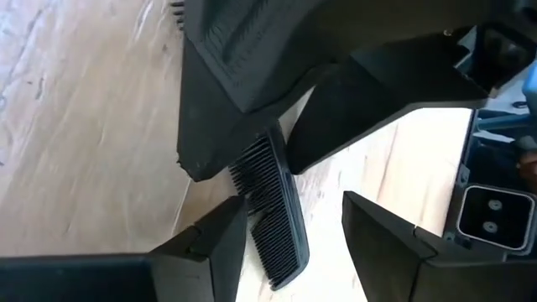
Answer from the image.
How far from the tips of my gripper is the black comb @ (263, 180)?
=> Around 16 mm, I'd say.
